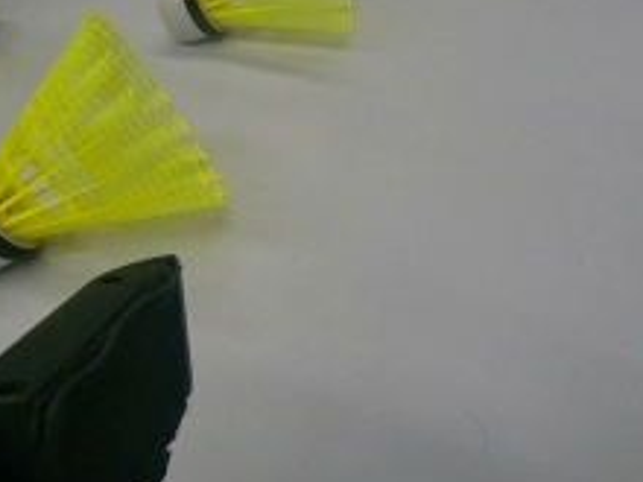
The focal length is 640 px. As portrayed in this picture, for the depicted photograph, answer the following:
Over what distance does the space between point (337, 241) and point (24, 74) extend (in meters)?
0.18

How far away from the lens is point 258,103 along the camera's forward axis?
0.825 ft

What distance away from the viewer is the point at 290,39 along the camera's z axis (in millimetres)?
286

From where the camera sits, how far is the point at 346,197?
0.20 m

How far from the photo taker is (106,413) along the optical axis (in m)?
0.07

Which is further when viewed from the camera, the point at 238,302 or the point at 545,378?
the point at 238,302

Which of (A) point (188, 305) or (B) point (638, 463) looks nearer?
(B) point (638, 463)

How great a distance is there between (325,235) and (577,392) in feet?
0.28

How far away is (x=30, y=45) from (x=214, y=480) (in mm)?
252

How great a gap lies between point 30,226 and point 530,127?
0.527 ft

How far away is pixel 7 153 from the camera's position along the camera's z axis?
0.618ft

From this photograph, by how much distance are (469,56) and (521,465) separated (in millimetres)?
176

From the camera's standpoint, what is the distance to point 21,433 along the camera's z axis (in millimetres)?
61

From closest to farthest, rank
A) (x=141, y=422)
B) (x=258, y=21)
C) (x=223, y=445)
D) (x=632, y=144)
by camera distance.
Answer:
(x=141, y=422) < (x=223, y=445) < (x=632, y=144) < (x=258, y=21)

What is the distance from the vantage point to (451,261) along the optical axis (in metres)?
0.18

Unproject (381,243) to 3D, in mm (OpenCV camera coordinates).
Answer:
(18, 1, 188)

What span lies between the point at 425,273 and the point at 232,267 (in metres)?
0.06

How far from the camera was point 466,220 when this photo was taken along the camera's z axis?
0.19 metres

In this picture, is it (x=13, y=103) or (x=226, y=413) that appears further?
(x=13, y=103)

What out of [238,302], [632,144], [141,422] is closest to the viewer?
[141,422]

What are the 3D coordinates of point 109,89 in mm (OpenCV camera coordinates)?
(-55, -40, 176)

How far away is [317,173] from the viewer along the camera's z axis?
0.705 ft

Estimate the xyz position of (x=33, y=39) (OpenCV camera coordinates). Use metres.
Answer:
(-0.135, -0.096, 0.319)
